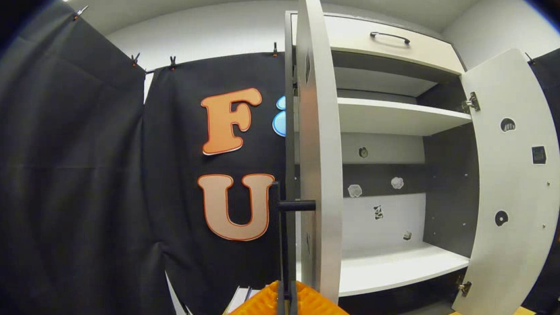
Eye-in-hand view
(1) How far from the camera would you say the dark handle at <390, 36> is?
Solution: 17.2 centimeters
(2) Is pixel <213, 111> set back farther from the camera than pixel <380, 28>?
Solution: yes
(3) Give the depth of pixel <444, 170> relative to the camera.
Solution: 22.8 centimeters
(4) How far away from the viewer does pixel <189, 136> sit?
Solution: 43.4 centimeters
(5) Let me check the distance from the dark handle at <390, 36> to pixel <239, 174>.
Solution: 36.3 centimeters
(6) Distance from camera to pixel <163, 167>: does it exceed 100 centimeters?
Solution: no
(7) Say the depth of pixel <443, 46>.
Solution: 17.3 centimeters
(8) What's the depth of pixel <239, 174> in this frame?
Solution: 41.8 centimeters
